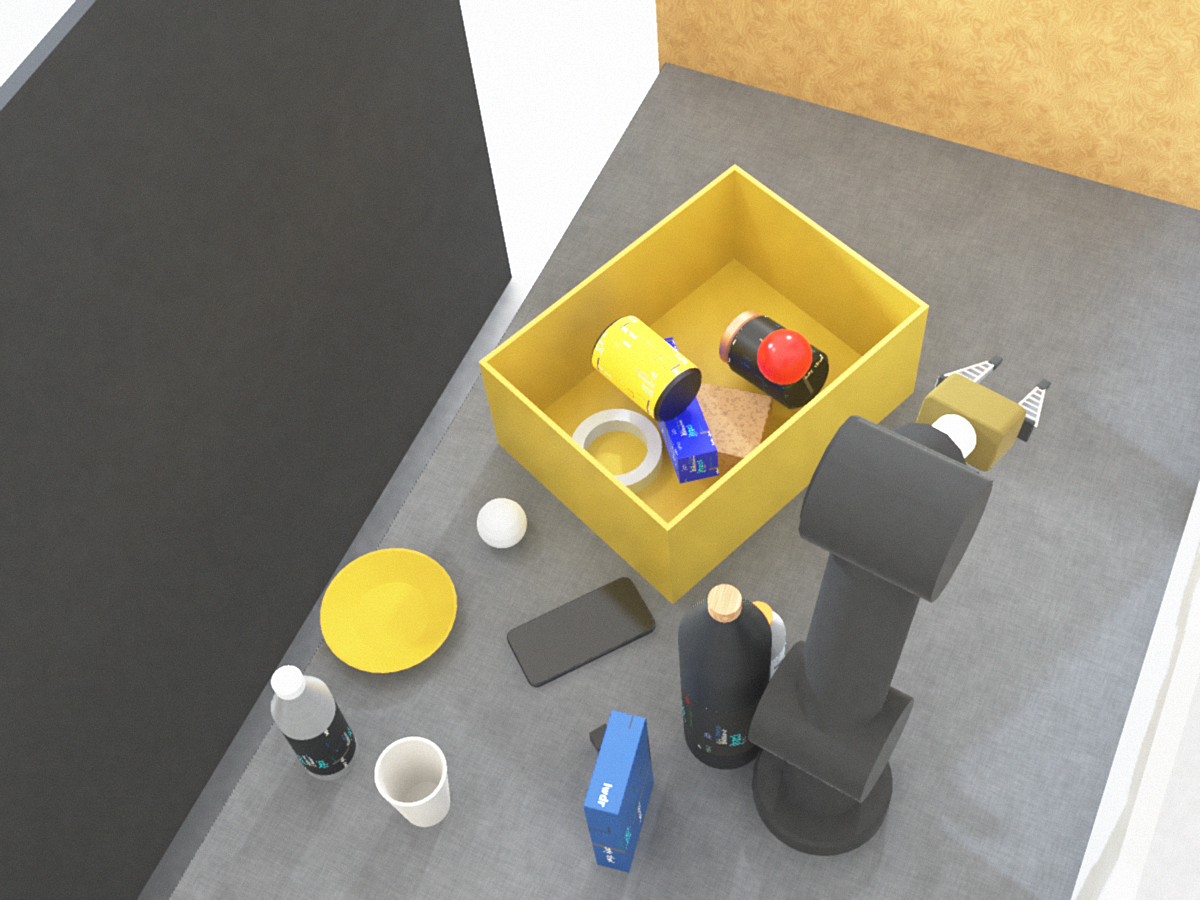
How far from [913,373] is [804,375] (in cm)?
14.8

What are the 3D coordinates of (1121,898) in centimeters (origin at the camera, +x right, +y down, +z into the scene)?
(41.8, 36.0, 125.1)

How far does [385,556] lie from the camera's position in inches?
69.84

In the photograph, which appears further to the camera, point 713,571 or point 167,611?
point 167,611

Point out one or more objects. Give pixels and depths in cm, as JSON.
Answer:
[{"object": "can", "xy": [646, 368], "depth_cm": 171.4}]

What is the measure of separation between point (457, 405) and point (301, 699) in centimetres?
123.1

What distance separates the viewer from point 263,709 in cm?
243.3

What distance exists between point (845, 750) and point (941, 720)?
0.944 ft

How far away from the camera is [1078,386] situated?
1.851 meters

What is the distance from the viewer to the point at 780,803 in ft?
5.162

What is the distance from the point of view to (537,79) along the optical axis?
3.111m

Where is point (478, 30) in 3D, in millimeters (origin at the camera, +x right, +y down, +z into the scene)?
(-249, -859, 3197)

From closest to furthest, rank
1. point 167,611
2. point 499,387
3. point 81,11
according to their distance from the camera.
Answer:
1. point 81,11
2. point 499,387
3. point 167,611

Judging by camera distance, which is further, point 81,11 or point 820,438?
point 820,438

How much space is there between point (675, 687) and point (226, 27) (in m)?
0.902

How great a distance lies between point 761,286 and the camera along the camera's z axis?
1959 millimetres

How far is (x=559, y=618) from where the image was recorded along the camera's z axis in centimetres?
172.9

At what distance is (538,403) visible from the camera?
1863 millimetres
